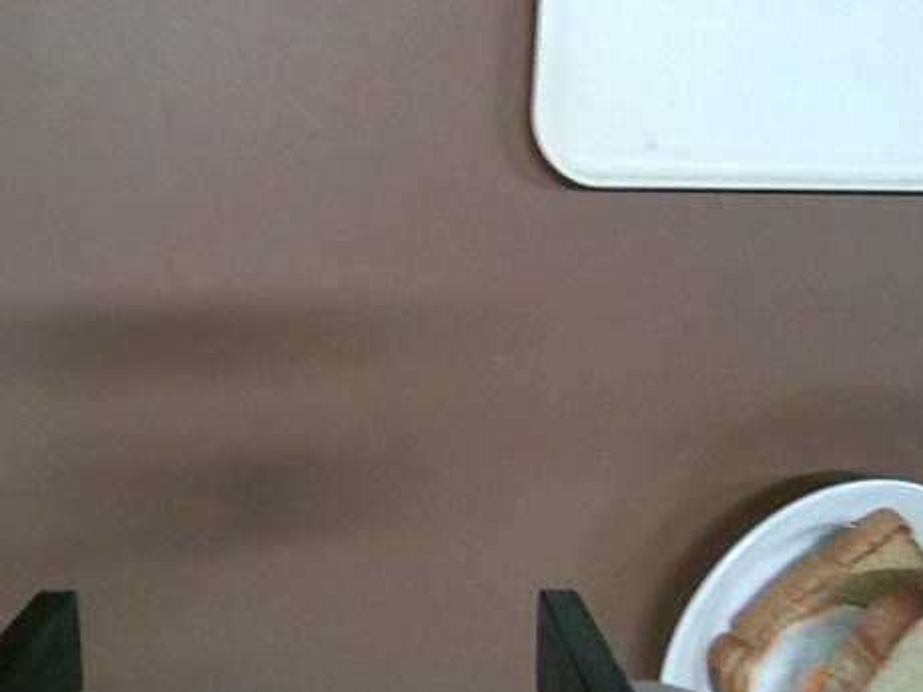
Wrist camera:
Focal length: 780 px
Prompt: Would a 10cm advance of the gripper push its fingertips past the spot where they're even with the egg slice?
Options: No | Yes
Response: No

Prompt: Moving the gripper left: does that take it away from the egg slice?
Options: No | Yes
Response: Yes

